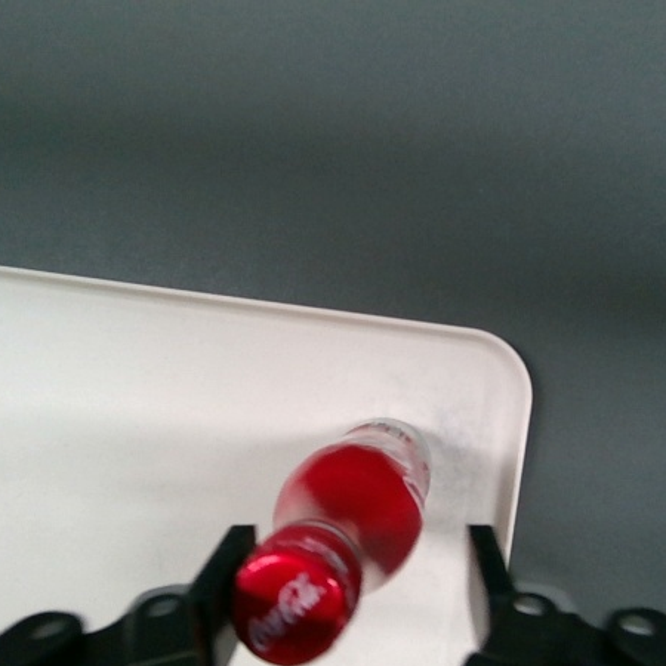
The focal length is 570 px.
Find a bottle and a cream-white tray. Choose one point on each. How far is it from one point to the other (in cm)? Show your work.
Bottle: pixel (354, 511), depth ≈ 18.5 cm
Cream-white tray: pixel (88, 400), depth ≈ 32.1 cm
Offset across the image ≈ 16.1 cm
Depth offset = 32.1 - 18.5 = 13.6 cm
Total distance = √(offset across the image² + depth offset²) = √(16.1² + 13.6²) = 21.1 cm
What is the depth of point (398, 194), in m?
0.308
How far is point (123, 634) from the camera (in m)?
0.099
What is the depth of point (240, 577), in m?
0.127
